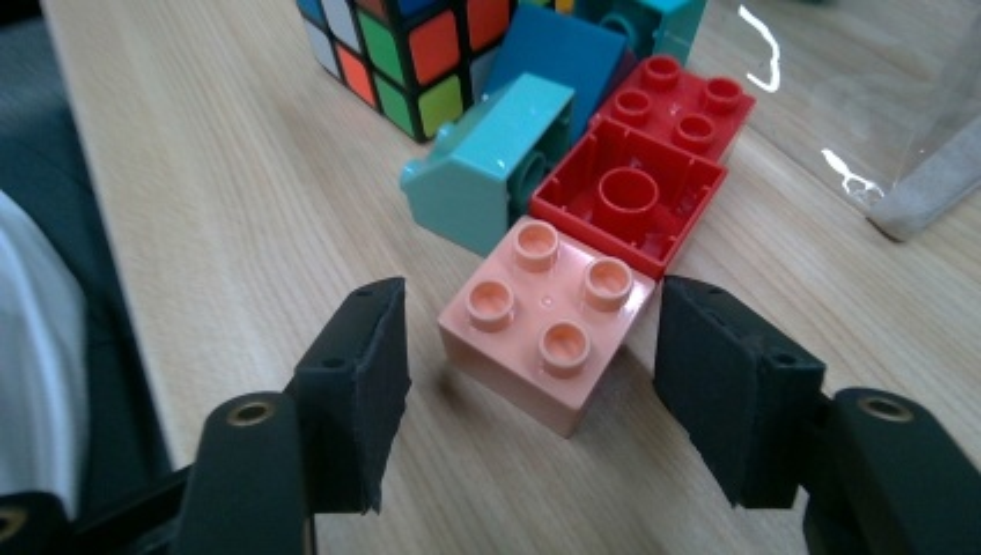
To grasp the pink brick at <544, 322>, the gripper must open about 3.0cm.
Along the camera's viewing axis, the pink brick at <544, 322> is 9.7cm out.
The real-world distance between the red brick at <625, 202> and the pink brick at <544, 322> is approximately 3.8cm.
